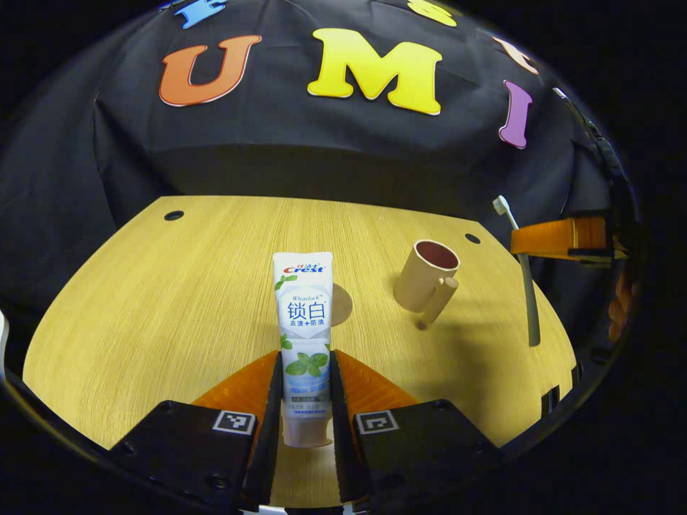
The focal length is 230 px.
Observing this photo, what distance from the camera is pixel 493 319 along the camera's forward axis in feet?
1.212

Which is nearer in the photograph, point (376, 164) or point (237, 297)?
point (237, 297)

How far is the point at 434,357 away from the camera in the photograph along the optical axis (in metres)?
0.287

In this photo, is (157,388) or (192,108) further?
(192,108)

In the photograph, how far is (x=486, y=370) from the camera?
0.272m

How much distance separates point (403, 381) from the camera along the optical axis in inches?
9.88

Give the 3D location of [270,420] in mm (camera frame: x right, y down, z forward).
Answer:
(-26, 74, 64)

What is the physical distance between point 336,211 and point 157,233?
46.1 centimetres

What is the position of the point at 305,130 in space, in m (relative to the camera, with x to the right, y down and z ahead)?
(-0.083, -0.367, 0.487)

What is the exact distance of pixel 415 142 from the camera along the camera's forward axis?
0.532 meters

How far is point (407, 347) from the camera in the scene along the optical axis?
0.296 meters

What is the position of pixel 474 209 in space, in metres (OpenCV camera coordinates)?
(0.484, -0.197, 0.716)

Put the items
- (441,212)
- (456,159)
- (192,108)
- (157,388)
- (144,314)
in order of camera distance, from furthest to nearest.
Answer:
(441,212), (456,159), (192,108), (144,314), (157,388)

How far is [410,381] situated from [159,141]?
827 mm

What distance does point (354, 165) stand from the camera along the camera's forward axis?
1.860ft

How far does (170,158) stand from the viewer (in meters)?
0.439

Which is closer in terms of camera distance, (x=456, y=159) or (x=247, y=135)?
(x=247, y=135)

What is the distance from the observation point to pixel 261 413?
0.068 m

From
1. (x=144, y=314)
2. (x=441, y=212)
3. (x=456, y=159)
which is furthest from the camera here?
(x=441, y=212)

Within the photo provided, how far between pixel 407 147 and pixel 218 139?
0.506 metres

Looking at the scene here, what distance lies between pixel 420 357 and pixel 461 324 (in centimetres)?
12.1

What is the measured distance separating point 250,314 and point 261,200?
0.409m
